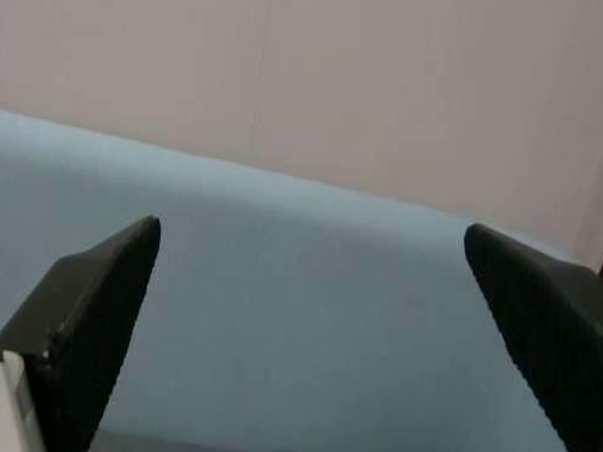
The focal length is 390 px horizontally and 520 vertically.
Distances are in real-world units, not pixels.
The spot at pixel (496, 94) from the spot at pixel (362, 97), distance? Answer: 0.270 m
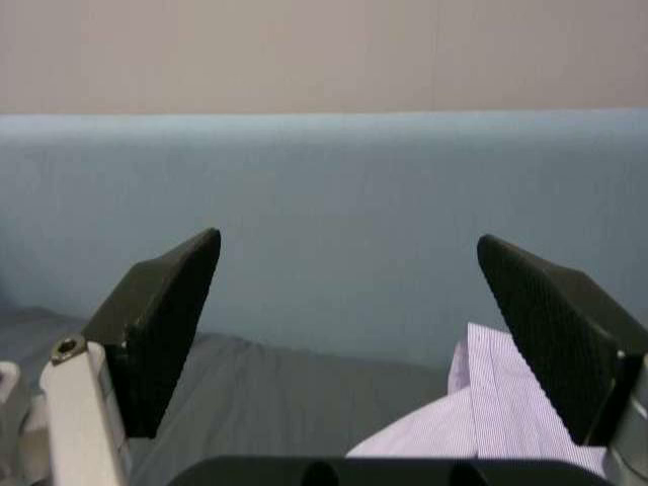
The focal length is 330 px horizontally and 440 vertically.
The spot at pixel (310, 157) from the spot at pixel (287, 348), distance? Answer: 0.293 m
